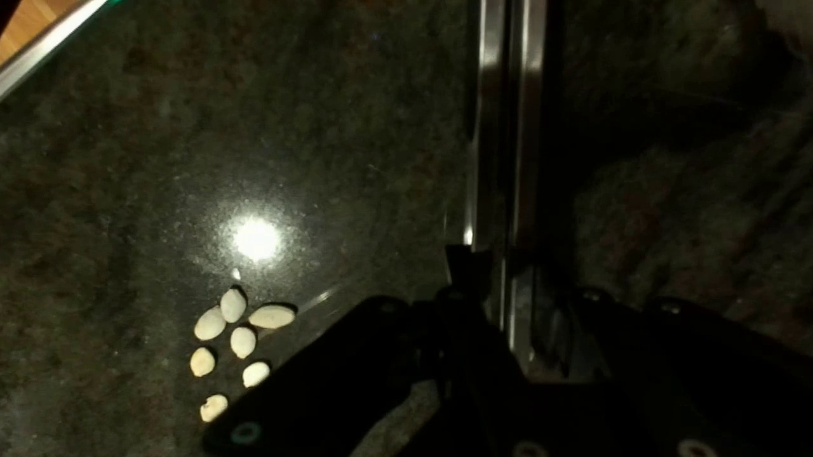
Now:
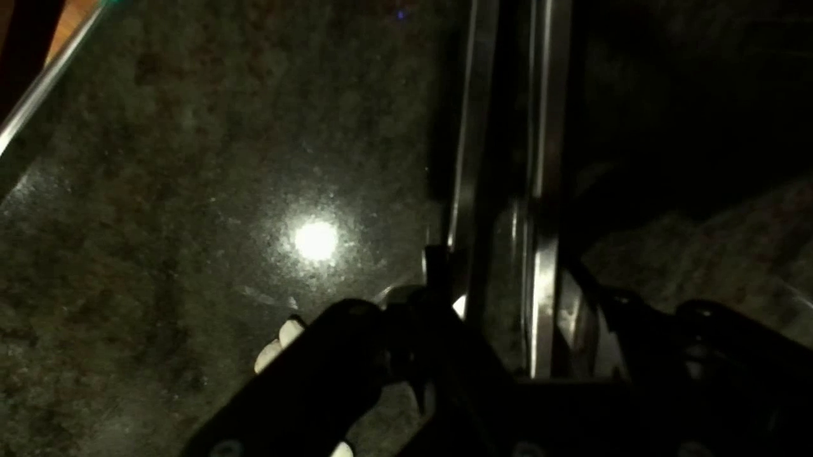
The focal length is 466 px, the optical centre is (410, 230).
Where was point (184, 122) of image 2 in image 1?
[161, 109]
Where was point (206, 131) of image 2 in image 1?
[179, 119]
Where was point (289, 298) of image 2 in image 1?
[234, 270]
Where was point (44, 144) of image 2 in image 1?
[28, 111]
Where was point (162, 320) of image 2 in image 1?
[113, 280]
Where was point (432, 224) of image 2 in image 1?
[362, 217]
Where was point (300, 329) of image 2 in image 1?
[242, 298]
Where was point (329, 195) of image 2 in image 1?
[279, 185]
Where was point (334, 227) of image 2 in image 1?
[280, 212]
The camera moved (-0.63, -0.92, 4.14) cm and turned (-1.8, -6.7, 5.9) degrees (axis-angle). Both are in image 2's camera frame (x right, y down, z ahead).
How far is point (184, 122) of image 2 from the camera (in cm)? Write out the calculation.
Match in image 1: (161, 109)
Lens distortion: small
With the camera's turn undone = (161, 109) rotated by (1.8, 6.7, -5.9) degrees = (215, 123)
Parallax in x = 215 - 184 = 31 px
Pixels from centre = 215 - 410 = -195 px
Depth = (focal length · move right - pixels from centre · move ahead) / parallax = (466 · (-0.63) - (-195) · 4.14) / 31 = (-293.58 - (-807.3)) / 31 = 513.72 / 31 = 16.6 cm
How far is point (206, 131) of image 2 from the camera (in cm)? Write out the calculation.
Match in image 1: (179, 119)
Lens distortion: small
With the camera's turn undone = (179, 119) rotated by (1.8, 6.7, -5.9) degrees = (232, 130)
Parallax in x = 232 - 206 = 26 px
Pixels from centre = 232 - 410 = -178 px
Depth = (focal length · move right - pixels from centre · move ahead) / parallax = (466 · (-0.63) - (-178) · 4.14) / 26 = (-293.58 - (-736.92)) / 26 = 443.34 / 26 = 17.1 cm
